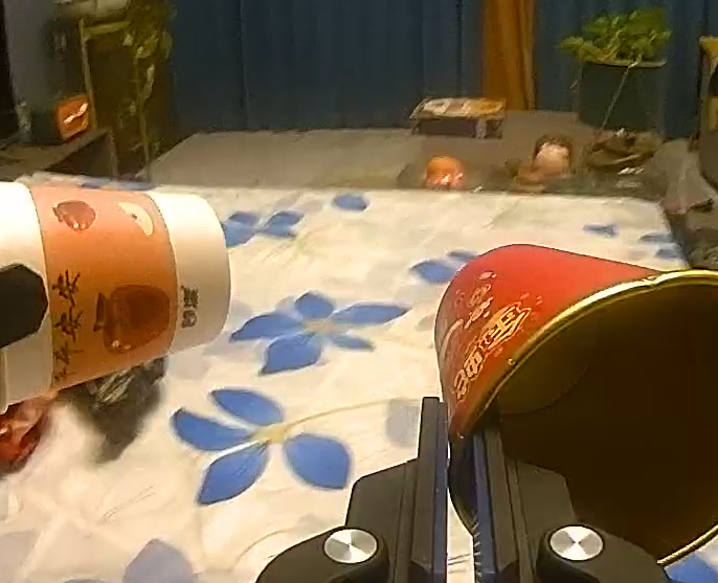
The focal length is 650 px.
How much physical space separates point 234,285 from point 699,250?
829 mm

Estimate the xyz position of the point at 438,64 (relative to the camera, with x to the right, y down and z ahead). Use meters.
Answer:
(0.389, -1.172, 3.185)

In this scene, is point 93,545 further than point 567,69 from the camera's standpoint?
No

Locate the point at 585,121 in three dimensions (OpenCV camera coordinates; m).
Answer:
(0.482, -0.366, 1.297)

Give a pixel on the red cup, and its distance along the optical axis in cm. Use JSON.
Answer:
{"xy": [545, 321], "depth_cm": 10.6}

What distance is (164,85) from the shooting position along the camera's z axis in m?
3.213

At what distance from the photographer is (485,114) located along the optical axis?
174.7 cm

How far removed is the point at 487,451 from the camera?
0.100 m

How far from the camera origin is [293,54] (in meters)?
3.276

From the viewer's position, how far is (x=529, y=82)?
10.291 ft

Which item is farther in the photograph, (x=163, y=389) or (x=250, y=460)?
(x=163, y=389)

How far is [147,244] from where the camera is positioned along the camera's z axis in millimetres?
187

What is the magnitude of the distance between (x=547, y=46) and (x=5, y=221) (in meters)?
3.306

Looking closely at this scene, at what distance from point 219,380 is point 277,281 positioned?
13.3cm

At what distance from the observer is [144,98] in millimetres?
2383

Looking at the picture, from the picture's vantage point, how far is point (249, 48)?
10.828 ft

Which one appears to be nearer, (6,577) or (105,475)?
(6,577)

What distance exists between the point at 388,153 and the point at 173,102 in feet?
4.516
